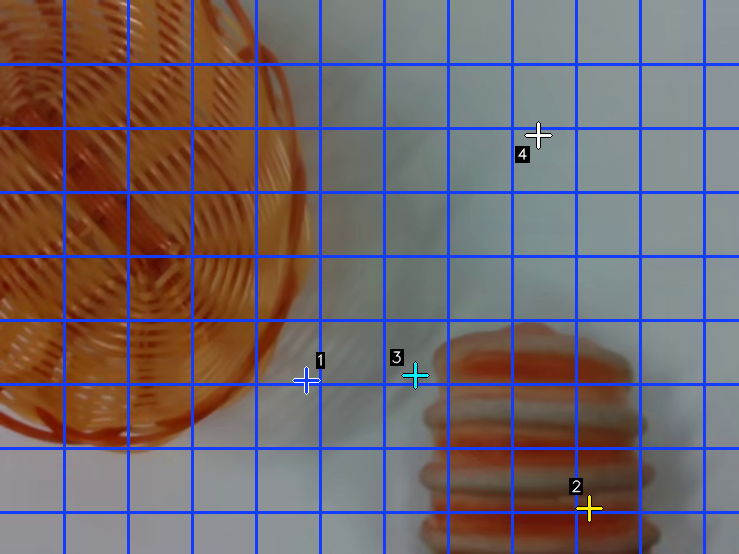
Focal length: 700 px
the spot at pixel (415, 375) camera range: 21.4 centimetres
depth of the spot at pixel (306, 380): 21.7 centimetres
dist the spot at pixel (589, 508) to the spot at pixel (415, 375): 6.4 centimetres
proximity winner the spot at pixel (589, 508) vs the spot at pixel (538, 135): the spot at pixel (589, 508)
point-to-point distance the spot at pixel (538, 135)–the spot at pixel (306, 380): 10.9 centimetres
